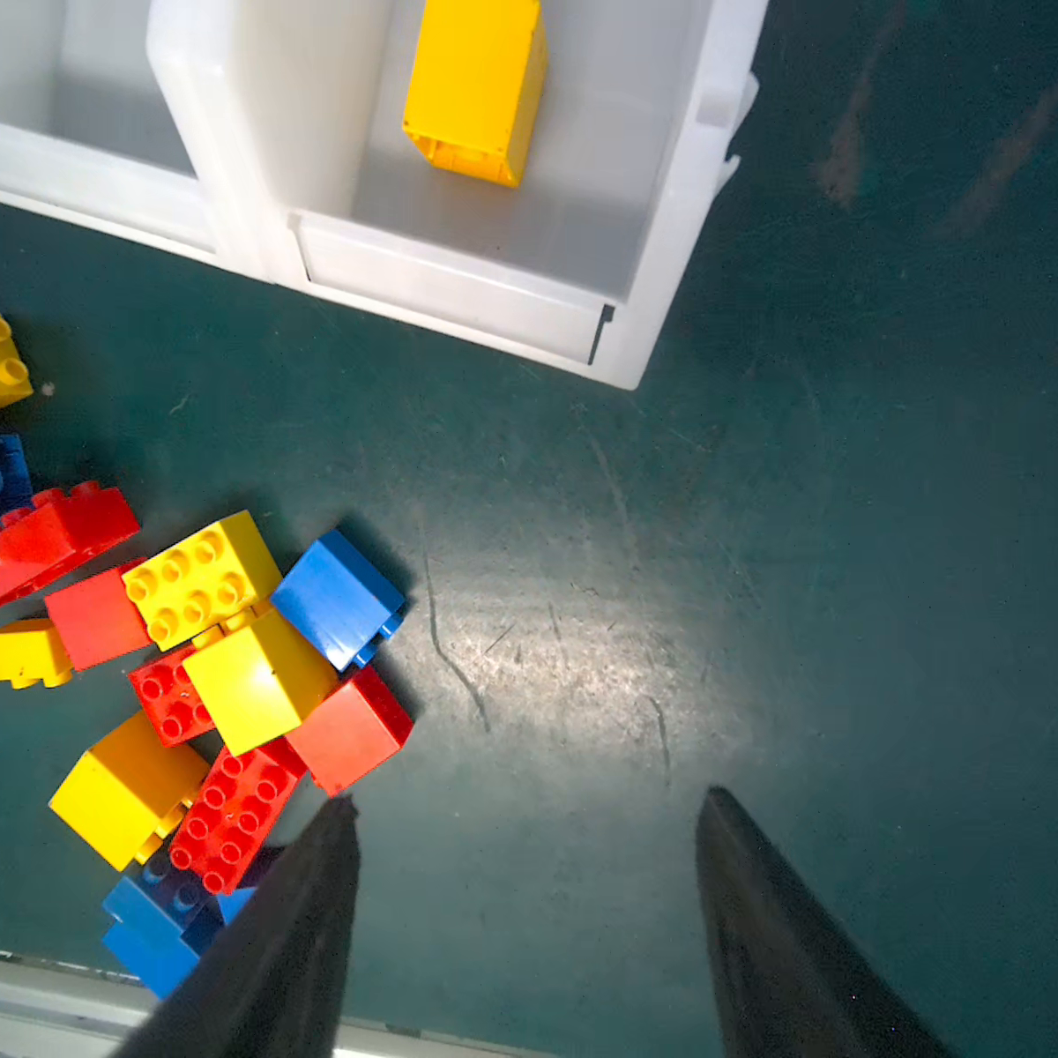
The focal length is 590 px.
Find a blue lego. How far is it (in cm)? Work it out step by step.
Location: (337, 600)
Edge pixels: (298, 560), (375, 638)
Size in the image = √((375 - 298)² + (638 - 560)²) = 110 px
Physical size ≈ 3.9 cm
Depth = focal length · physical size / size in the image = 590 · 3.9 / 110 = 20.9 cm
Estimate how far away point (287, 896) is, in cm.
7.3
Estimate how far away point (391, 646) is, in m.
0.237
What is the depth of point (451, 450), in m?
0.222
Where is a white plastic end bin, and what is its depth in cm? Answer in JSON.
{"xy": [519, 280], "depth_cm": 16.8}
